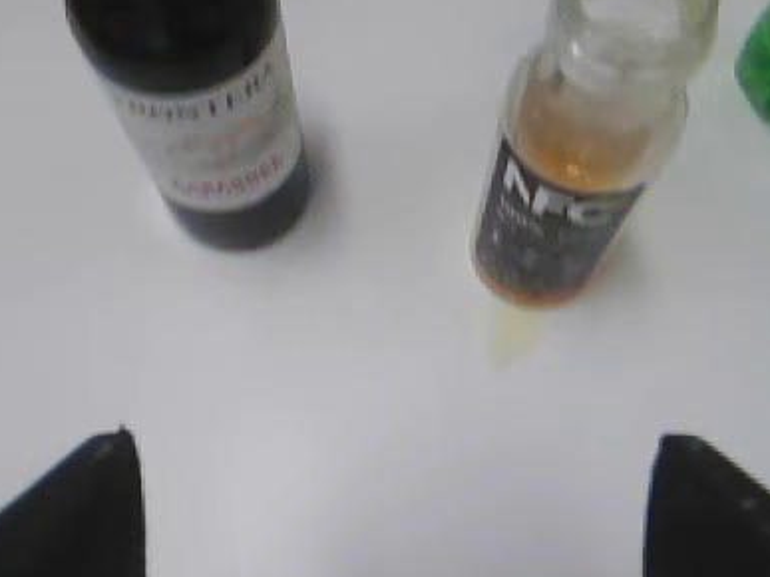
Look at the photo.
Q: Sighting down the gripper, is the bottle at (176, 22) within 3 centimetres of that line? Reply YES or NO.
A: NO
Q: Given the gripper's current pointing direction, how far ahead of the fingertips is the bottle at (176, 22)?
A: 16.1 centimetres
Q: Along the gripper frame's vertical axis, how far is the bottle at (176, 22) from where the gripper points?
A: 3.7 centimetres up
